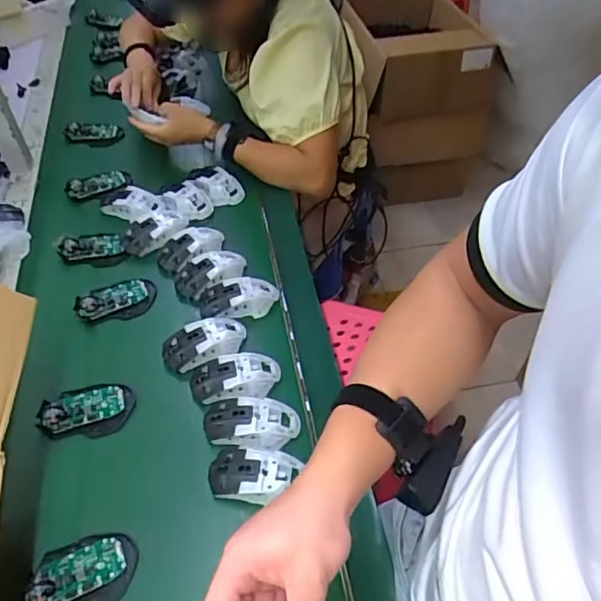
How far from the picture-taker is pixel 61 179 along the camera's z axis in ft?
3.20

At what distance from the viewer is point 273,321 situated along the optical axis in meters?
0.82

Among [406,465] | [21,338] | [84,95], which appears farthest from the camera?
[84,95]

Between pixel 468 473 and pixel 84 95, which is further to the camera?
pixel 84 95

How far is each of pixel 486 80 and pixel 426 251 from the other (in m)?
0.57

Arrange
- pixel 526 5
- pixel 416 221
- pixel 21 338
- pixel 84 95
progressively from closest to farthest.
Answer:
pixel 21 338 < pixel 84 95 < pixel 526 5 < pixel 416 221

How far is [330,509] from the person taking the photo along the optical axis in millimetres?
382

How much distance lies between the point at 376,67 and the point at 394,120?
176 mm

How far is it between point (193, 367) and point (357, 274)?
35.87 inches

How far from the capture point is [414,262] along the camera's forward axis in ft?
6.16

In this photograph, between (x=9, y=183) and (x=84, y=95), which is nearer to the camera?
(x=9, y=183)

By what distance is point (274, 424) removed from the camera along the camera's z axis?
656mm

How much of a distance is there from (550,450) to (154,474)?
0.52 m

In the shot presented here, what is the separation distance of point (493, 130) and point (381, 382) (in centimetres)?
157.2

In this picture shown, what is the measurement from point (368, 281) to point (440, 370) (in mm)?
1306

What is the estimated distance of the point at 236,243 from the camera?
0.89 metres

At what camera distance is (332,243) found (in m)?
1.35

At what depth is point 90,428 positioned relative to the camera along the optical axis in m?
0.68

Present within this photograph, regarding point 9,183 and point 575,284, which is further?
point 9,183

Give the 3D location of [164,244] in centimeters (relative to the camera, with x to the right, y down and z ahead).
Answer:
(-21.5, -8.8, 85.6)

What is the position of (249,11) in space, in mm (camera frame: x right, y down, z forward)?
(-85, -487, 911)

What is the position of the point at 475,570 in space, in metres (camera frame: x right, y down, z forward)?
(0.114, 0.177, 0.353)

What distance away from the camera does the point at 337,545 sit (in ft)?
1.22
